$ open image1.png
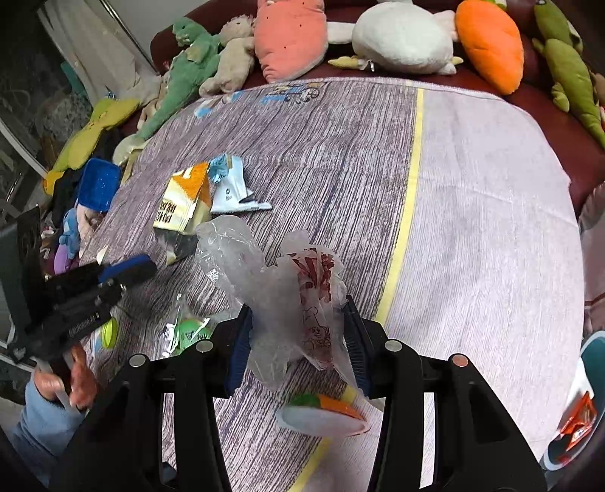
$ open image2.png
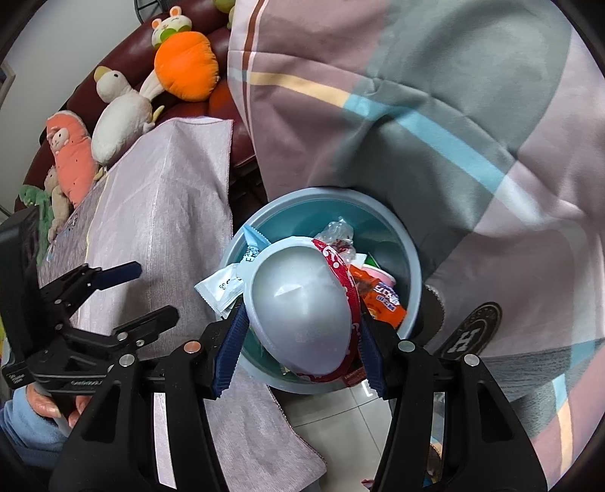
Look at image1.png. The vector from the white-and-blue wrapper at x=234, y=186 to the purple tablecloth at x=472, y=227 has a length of 25.6 cm.
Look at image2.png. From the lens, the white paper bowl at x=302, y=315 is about 10.7 cm away.
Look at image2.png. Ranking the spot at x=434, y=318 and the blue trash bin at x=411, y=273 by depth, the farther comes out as the spot at x=434, y=318.
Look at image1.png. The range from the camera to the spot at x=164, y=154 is 44.4 cm.
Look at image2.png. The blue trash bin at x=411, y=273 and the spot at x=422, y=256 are 2.3 cm apart.
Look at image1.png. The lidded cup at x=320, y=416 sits 12.4 cm from the camera.
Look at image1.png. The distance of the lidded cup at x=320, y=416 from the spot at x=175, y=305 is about 20.4 cm.
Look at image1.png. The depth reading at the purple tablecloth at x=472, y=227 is 18.1 cm.
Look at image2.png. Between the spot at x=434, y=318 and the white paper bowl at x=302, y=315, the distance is 21.2 cm.
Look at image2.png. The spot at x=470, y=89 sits 8.1 cm from the camera.
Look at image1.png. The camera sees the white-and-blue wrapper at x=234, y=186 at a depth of 24.8 cm.
